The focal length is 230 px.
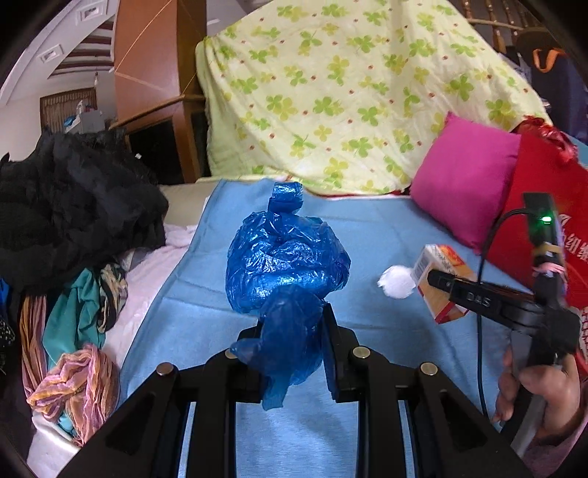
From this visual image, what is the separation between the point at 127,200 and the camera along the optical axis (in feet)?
1.29

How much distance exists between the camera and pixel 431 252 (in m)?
0.23

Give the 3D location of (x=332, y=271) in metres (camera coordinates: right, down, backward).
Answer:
(0.018, 0.009, -0.107)

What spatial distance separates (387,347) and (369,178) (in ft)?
2.31

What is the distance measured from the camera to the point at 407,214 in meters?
0.62

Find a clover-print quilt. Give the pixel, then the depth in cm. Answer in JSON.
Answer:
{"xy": [349, 91], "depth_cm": 77.2}

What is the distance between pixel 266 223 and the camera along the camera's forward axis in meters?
0.11

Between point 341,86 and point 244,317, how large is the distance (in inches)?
37.74

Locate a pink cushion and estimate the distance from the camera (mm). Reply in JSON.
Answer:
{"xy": [463, 173], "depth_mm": 436}

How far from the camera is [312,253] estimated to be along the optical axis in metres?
0.10

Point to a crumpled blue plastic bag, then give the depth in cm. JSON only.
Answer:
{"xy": [287, 264], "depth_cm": 9.9}

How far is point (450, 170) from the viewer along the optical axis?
18.89 inches

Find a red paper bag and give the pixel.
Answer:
(531, 168)

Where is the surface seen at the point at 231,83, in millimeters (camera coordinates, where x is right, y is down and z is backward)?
(-265, -721, -739)

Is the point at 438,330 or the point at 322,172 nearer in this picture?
the point at 438,330

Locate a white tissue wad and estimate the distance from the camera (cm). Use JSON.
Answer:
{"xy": [397, 281], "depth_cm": 33.1}

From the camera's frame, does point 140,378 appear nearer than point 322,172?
Yes

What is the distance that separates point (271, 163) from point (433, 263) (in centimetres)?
79.0

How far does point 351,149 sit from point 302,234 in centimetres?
87.6

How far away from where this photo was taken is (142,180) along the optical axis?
60.6cm

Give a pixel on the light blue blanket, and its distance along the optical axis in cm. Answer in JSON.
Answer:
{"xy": [367, 227], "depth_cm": 55.2}

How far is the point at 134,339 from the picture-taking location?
12.03 inches
